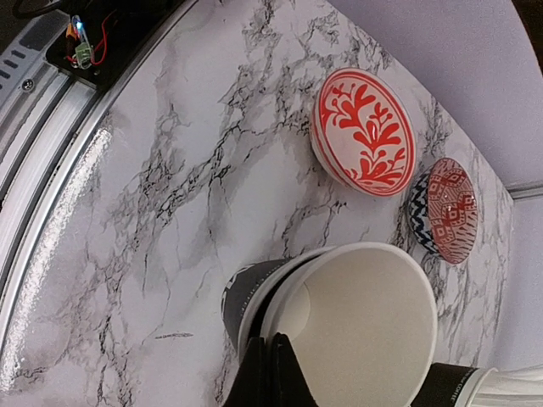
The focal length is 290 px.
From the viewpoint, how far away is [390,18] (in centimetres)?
33.7

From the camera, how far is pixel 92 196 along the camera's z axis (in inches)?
7.38

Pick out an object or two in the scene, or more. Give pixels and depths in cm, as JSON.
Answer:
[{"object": "takeout coffee", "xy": [356, 326], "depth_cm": 14.0}, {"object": "leaf-pattern dish", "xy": [365, 131], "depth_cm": 27.8}]

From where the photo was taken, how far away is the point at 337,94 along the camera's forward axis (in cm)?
25.4

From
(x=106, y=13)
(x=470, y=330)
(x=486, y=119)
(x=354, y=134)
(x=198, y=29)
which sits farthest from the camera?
(x=486, y=119)

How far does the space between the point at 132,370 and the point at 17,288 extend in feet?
0.348

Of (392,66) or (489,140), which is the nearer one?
(392,66)

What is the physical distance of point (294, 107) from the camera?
10.64 inches

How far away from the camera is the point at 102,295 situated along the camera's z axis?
0.181m

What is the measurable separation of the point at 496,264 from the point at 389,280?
0.499 metres

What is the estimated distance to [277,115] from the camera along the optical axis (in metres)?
0.260

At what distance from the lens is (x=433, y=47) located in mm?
347

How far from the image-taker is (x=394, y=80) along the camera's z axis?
13.74 inches

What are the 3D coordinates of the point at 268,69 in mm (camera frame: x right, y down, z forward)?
(4, -127, 264)

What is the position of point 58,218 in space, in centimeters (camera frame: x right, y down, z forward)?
(-14.8, 1.2, 17.5)

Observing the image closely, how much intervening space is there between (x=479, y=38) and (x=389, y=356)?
430 mm

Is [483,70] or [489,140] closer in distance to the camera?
[483,70]

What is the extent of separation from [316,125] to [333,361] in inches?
6.26
